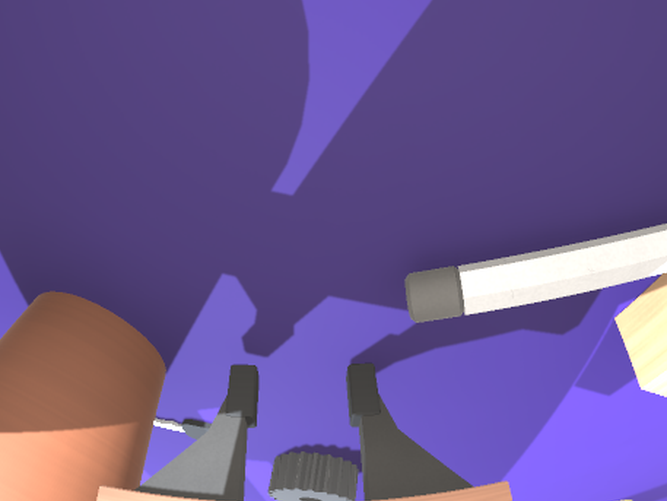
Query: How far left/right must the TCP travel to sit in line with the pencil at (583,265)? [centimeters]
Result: Right by 5.7 centimeters.
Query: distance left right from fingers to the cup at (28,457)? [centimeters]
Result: Left by 6.8 centimeters.
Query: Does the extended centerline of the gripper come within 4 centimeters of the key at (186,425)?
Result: No.
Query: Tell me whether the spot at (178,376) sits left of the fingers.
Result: Yes.
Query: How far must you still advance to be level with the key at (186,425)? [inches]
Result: Approx. 0.4 inches.
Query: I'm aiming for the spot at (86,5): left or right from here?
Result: Left.
